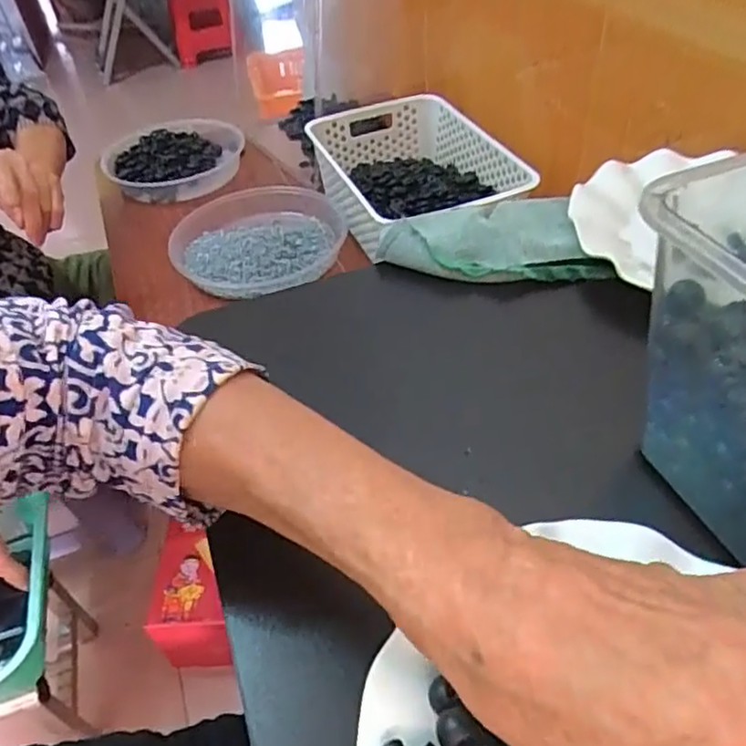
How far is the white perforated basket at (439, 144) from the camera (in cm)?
87.0
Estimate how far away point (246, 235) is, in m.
0.88
